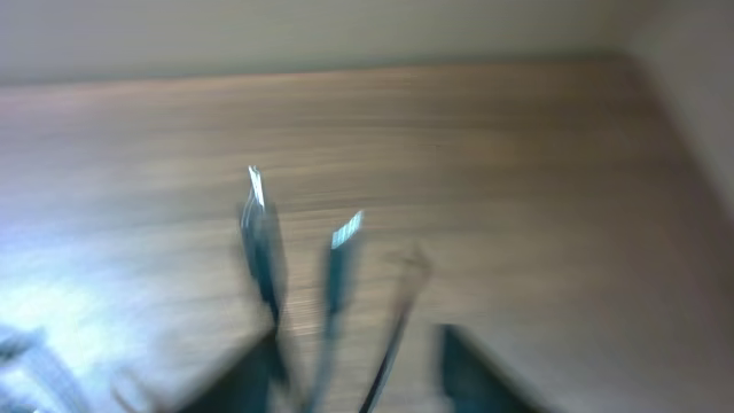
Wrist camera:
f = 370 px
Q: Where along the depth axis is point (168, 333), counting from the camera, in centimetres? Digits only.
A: 41.1
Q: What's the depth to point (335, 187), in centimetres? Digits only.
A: 50.5
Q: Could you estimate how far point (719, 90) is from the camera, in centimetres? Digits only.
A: 56.0
